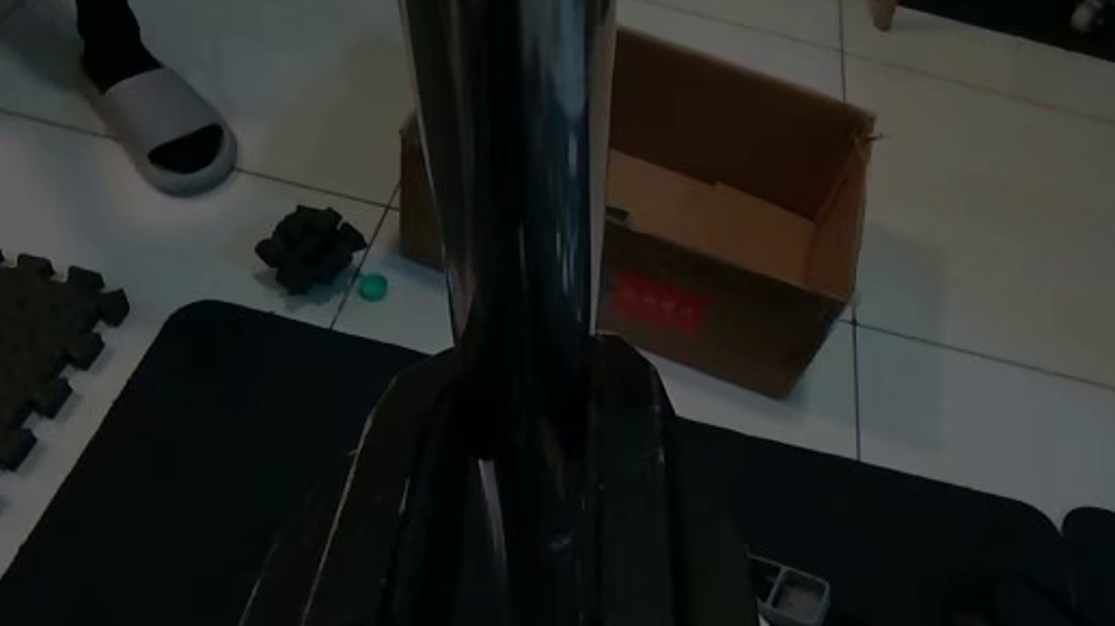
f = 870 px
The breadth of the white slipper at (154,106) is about 9.5 centimeters.
